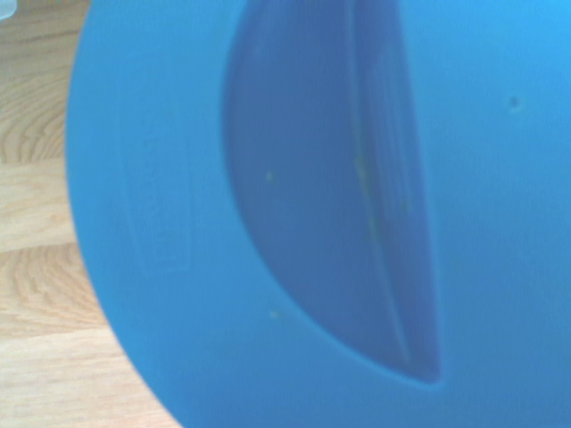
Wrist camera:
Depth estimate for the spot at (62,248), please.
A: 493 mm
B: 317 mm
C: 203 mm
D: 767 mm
B
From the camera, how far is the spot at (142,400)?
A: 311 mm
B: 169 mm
A
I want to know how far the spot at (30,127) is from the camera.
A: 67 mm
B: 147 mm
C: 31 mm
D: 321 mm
D
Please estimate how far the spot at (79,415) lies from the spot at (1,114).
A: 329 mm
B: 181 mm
B
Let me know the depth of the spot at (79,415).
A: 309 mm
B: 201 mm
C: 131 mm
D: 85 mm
A
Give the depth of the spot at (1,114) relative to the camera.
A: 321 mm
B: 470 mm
A
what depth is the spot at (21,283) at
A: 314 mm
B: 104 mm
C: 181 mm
A
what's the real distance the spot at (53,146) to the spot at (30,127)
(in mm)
17 mm
